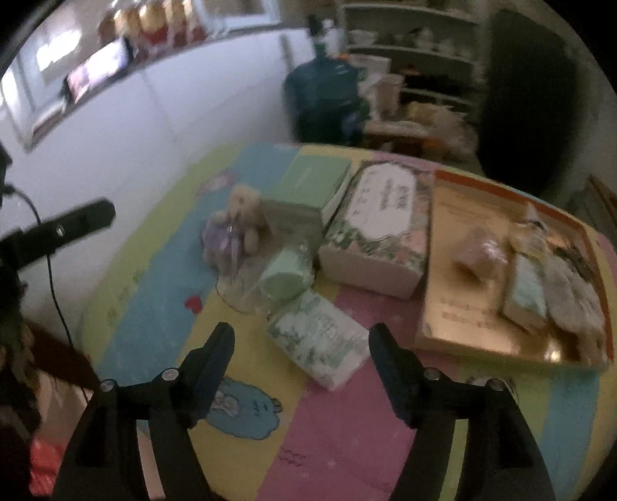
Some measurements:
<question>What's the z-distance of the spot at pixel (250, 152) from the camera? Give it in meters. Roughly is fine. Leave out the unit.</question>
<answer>0.42</answer>
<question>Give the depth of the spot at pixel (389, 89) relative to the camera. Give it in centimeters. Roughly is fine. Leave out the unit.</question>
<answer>93</answer>
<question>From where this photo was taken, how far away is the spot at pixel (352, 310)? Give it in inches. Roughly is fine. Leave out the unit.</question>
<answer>8</answer>
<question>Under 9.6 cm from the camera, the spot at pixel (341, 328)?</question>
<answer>No</answer>
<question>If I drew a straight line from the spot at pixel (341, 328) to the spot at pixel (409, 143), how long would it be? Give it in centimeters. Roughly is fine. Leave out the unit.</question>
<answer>85</answer>
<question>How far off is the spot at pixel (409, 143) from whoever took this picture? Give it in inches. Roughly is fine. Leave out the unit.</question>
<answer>30</answer>
